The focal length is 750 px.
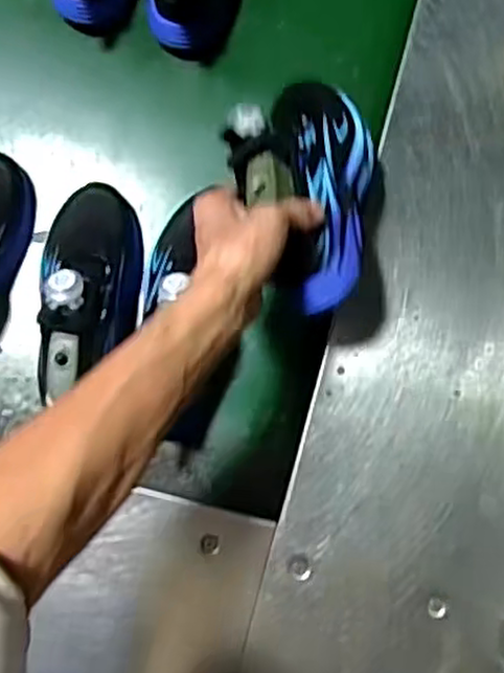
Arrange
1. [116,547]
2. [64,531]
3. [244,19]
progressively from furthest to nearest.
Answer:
[244,19]
[116,547]
[64,531]

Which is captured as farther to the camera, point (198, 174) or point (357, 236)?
point (198, 174)

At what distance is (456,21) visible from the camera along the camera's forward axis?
0.726 m

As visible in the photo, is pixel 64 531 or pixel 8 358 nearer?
pixel 64 531

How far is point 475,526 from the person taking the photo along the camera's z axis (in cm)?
69.5

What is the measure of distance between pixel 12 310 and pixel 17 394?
0.295 ft

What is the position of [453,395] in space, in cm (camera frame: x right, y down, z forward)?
(18.7, 5.5, 69.9)

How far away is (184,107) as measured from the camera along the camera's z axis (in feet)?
2.500

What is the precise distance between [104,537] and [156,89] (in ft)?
1.433

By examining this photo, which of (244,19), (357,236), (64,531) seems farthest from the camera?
(244,19)

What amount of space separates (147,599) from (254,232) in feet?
1.238

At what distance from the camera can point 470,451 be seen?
69.8cm

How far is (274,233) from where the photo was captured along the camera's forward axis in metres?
0.508

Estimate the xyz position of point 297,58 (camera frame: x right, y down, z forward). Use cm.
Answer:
(4.5, -27.3, 75.5)

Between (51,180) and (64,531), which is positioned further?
(51,180)

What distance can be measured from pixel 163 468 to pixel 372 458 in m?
0.198

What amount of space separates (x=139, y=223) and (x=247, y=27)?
0.222 meters

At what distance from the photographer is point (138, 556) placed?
2.255ft

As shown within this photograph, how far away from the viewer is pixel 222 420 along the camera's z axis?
719 mm

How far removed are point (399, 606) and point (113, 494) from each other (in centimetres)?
37.8

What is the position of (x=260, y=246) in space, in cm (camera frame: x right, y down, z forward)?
(0.6, -5.9, 49.8)

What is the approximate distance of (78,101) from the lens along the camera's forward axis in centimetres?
74.8

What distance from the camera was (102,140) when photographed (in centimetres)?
75.0
